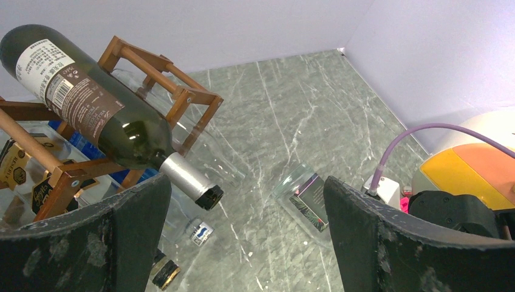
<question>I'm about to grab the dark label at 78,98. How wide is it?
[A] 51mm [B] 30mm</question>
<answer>A</answer>
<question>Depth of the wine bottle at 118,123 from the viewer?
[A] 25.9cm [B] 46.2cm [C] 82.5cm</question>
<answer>A</answer>
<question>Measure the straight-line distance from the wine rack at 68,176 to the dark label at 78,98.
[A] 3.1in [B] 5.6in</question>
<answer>A</answer>
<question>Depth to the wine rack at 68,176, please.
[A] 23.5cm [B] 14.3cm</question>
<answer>A</answer>
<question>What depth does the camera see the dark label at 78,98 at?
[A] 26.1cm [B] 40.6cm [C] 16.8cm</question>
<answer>A</answer>
